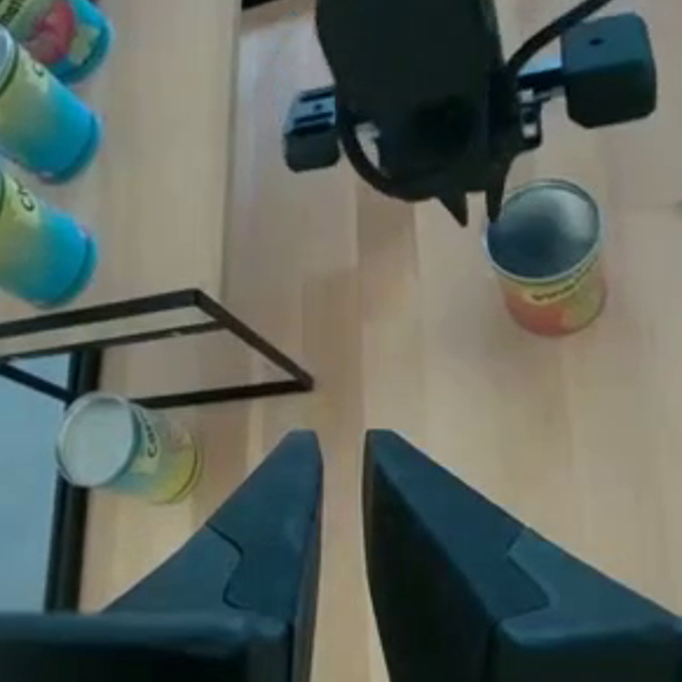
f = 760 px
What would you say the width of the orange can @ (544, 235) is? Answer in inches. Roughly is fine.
2 in
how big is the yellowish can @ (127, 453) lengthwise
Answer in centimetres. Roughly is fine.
11 cm
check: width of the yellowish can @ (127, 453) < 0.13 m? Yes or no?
Yes
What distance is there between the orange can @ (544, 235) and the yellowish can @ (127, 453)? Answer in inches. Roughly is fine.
12 in
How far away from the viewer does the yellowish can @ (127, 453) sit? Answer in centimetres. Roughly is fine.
52 cm
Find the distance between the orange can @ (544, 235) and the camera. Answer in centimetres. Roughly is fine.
44 cm
